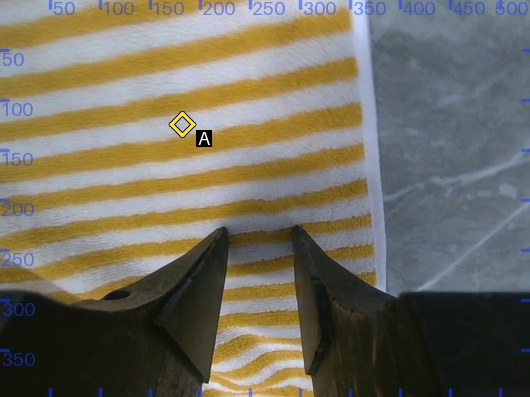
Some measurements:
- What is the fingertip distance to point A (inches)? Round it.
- Approx. 2 inches
